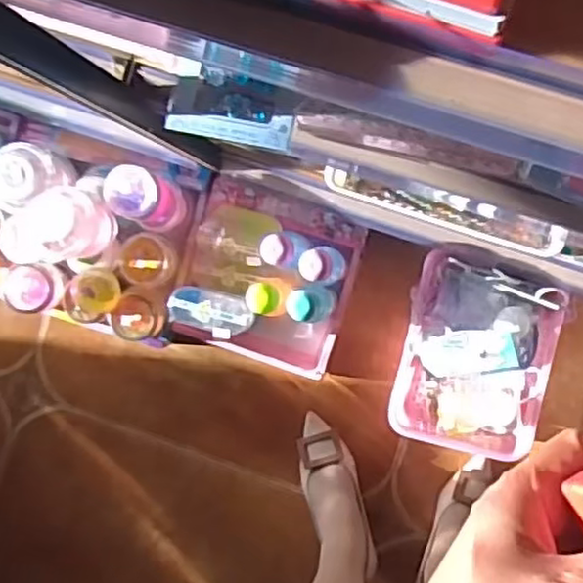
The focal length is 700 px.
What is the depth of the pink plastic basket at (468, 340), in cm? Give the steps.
Endpoints: (503, 258), (452, 450)
Actual size ≈ 28.0 cm
Size in the image = sqrt((503 - 452)^2 + (450 - 258)^2) = 199 px
Distance from the camera = focal length * actual size / size in the image = 700 * 28.0 / 199 = 98.5 cm
